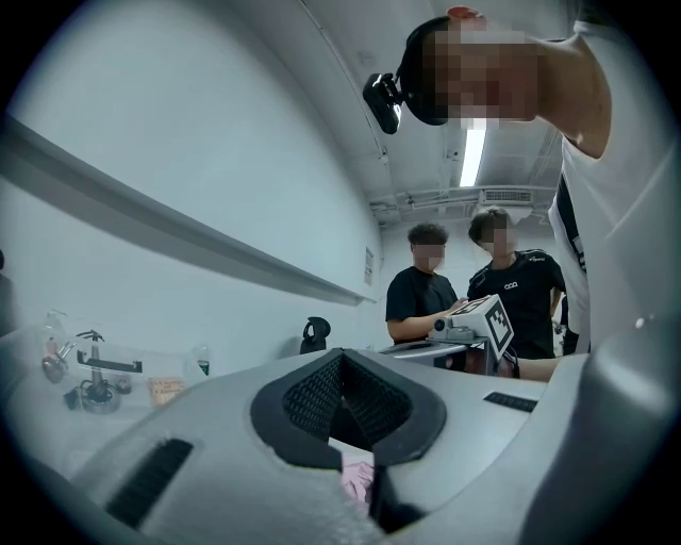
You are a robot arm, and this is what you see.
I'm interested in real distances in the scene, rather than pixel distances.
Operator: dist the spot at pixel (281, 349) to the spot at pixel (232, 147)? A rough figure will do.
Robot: about 1.30 meters
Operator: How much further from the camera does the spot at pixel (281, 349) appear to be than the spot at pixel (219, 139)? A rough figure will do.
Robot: about 0.54 meters
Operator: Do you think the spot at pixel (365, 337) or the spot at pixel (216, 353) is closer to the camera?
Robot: the spot at pixel (216, 353)
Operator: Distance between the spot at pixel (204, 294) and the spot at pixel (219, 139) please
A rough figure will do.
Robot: about 0.77 meters
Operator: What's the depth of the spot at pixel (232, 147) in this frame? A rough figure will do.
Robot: about 0.61 meters
